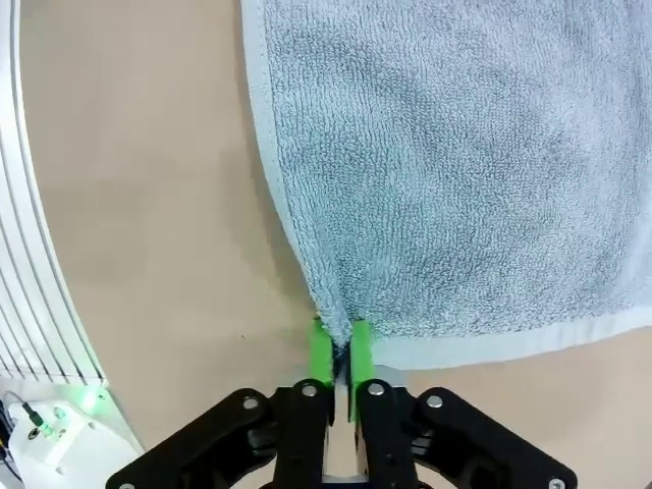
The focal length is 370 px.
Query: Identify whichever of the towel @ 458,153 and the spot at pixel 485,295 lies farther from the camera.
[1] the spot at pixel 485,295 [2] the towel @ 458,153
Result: [1]
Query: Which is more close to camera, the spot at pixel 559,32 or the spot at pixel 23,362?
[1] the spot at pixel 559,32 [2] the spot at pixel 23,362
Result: [1]
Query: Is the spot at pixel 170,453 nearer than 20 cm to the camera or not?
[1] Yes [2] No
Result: [1]
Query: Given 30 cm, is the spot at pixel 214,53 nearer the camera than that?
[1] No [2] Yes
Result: [2]
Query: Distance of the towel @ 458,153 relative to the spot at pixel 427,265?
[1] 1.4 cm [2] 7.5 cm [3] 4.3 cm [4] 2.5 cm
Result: [3]
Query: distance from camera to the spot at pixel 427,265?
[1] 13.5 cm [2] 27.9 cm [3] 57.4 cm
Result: [1]
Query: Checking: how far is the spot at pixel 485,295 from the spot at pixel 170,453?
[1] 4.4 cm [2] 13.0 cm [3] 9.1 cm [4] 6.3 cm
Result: [2]
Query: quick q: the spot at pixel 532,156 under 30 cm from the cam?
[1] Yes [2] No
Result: [1]
